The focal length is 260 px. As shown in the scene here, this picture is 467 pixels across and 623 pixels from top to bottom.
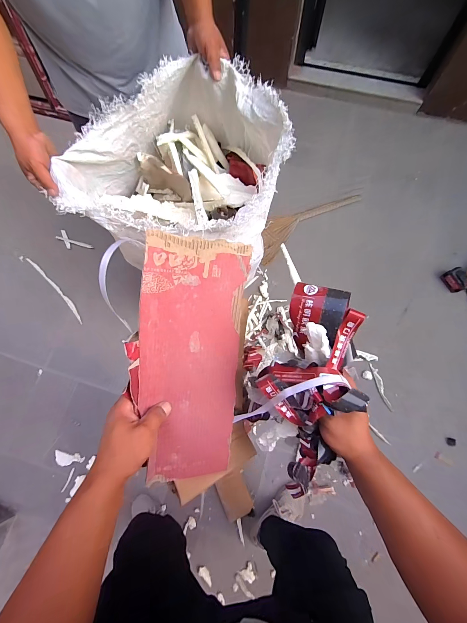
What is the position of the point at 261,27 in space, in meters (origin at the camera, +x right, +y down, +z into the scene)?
(0.170, -1.698, 1.583)

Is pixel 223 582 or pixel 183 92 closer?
pixel 183 92

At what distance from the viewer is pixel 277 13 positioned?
1526mm

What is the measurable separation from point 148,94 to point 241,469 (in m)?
1.374

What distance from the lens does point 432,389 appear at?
135.6cm

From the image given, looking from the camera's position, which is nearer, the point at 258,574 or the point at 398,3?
the point at 258,574

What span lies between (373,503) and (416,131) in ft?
6.923

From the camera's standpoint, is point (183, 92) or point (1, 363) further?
point (1, 363)

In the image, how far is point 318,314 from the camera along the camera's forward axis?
1.363 ft

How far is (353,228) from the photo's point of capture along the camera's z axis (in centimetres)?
161.7

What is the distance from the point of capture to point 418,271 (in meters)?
1.489

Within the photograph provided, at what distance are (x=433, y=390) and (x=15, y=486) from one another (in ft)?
6.686

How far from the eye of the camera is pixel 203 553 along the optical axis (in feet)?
3.628

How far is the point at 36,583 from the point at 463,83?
258.3 cm

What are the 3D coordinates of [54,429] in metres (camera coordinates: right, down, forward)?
(-0.873, 0.574, 1.289)

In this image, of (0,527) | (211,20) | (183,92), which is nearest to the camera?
(211,20)

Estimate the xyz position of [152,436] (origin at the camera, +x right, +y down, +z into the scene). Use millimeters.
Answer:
(-118, 181, 383)

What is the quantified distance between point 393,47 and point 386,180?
1.012 m

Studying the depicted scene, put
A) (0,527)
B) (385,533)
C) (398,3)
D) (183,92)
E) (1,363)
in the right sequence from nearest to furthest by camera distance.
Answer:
(385,533) → (183,92) → (0,527) → (1,363) → (398,3)

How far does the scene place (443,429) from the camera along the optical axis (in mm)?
1282

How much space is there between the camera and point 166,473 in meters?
0.441

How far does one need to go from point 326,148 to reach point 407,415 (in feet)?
5.407

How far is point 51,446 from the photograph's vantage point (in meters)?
1.238
